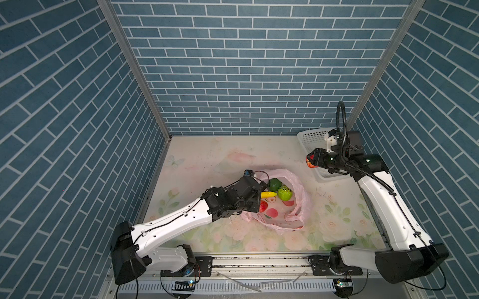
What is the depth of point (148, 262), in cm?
46.4
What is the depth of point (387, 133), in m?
0.880
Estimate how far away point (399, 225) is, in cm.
41.3
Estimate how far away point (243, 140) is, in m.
1.234
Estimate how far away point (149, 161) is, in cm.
105.2
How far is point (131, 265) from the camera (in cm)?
36.7
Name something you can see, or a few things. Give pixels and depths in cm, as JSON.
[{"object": "aluminium base rail", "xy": [263, 265], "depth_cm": 76.9}]
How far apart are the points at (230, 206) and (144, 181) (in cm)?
71.4
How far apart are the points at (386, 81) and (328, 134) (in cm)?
49.8
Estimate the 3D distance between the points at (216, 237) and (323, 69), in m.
0.968
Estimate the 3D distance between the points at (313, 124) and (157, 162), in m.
1.032
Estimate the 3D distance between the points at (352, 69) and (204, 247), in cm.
111.2
